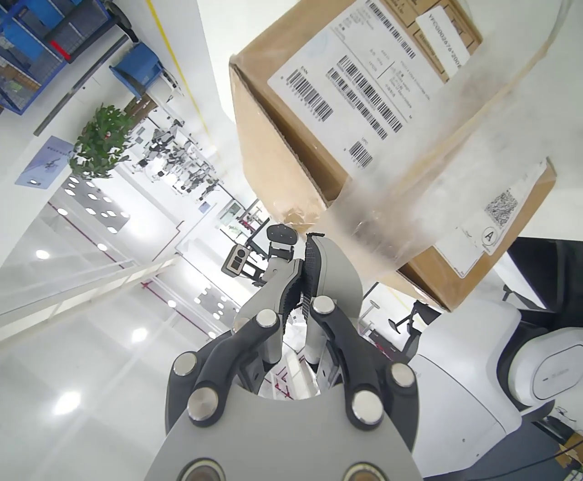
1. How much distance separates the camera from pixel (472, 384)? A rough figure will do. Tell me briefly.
The camera is 39 centimetres from pixel (472, 384).
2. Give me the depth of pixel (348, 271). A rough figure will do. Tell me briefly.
About 10 centimetres.
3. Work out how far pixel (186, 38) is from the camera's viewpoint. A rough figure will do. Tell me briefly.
Roughly 191 centimetres.
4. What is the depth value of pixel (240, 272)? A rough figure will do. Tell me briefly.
Estimated at 45 centimetres.
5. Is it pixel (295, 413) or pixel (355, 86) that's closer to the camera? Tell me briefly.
It looks like pixel (295, 413) is nearer.
